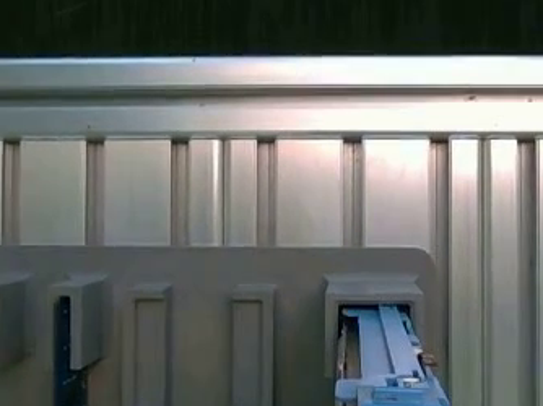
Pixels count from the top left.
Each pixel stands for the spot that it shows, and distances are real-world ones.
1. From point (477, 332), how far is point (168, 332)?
Somewhere around 5.4 inches.
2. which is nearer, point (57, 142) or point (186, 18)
Point (57, 142) is nearer the lens.
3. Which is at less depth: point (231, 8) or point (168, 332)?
Point (168, 332) is nearer the lens.
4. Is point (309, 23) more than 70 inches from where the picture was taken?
No
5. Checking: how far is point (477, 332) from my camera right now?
Roughly 11.2 inches from the viewpoint.
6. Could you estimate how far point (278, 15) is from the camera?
The camera is 43.9 inches from point (278, 15).
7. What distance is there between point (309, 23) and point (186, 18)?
It's about 8.5 inches.
